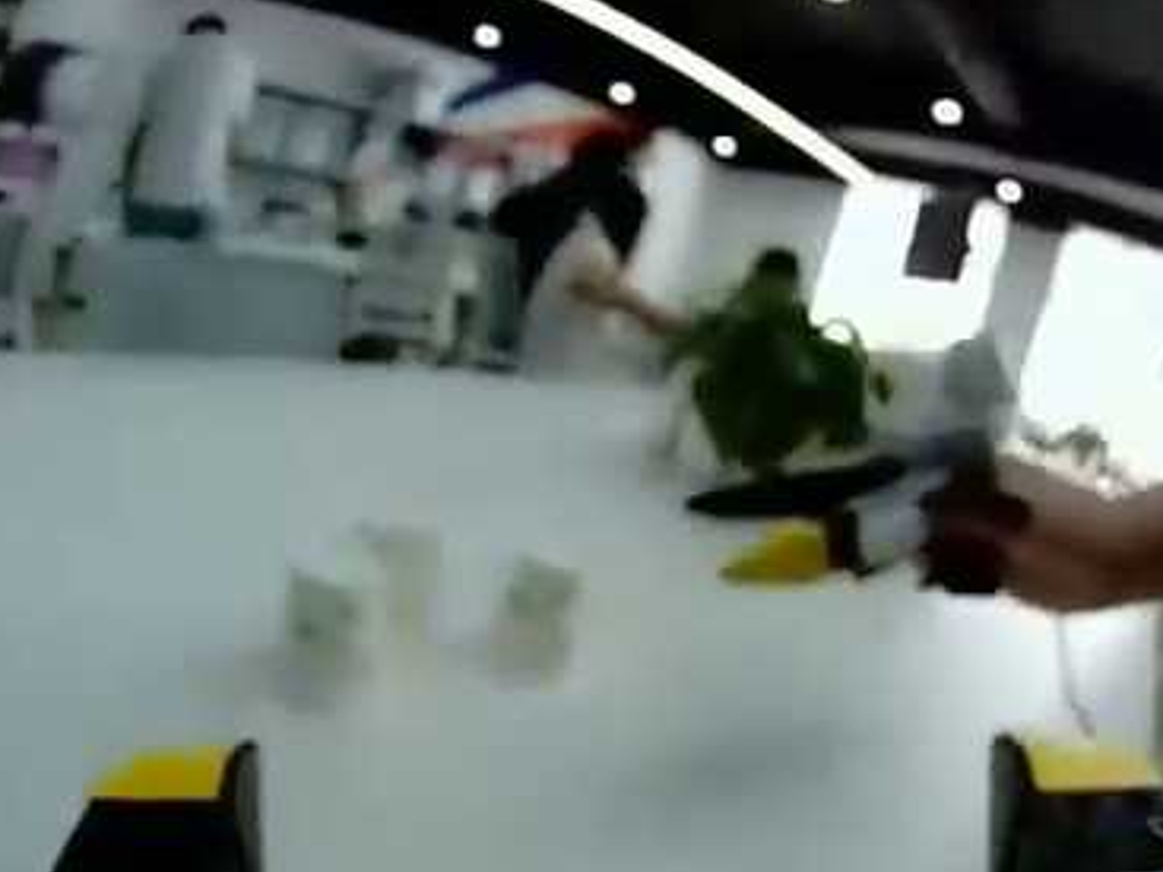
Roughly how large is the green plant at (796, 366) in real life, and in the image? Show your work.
True size ≈ 22.3 cm
Edges: (698, 415), (851, 339)
Apparent size = √((851 − 698)² + (415 − 339)²) = 171 px
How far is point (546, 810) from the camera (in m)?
0.309
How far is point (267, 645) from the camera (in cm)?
36.4
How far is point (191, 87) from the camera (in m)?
1.673
